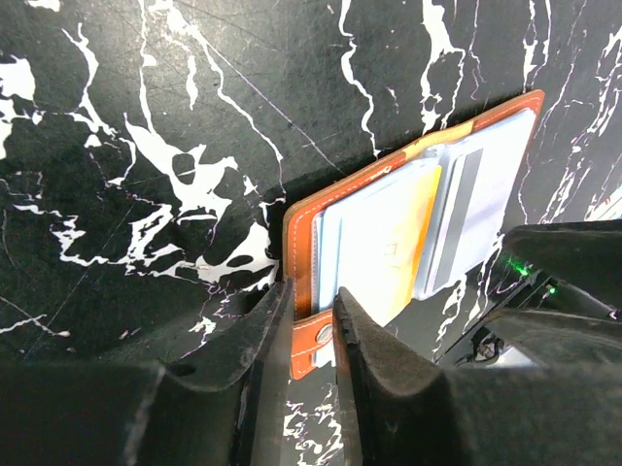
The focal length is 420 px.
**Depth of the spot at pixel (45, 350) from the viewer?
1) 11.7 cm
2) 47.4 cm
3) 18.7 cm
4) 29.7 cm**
1)

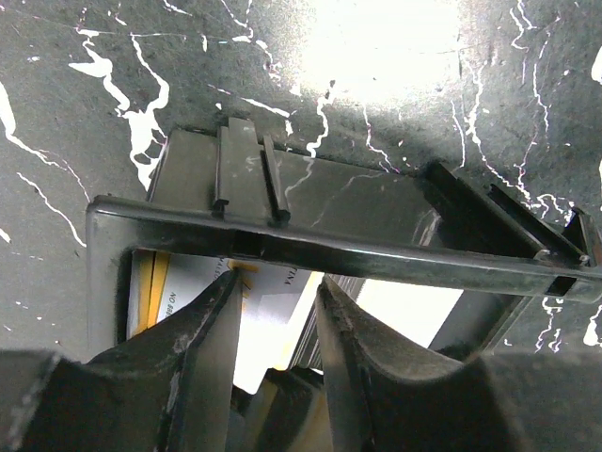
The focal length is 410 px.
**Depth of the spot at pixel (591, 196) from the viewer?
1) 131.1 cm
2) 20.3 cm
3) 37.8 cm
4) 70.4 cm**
2)

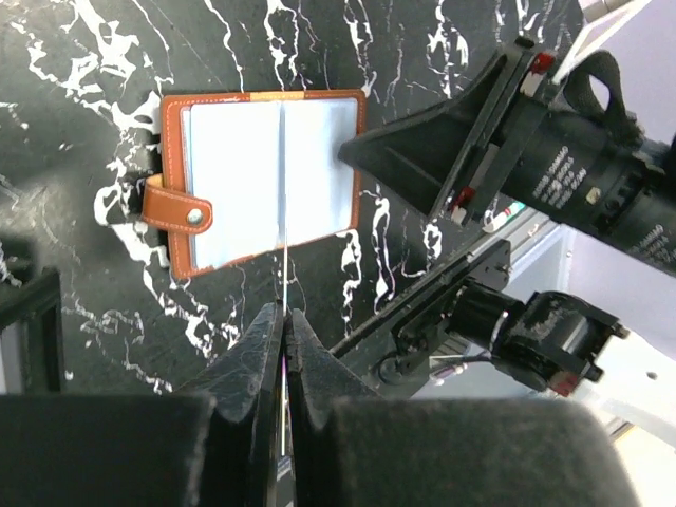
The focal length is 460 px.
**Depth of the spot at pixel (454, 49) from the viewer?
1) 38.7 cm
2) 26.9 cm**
1)

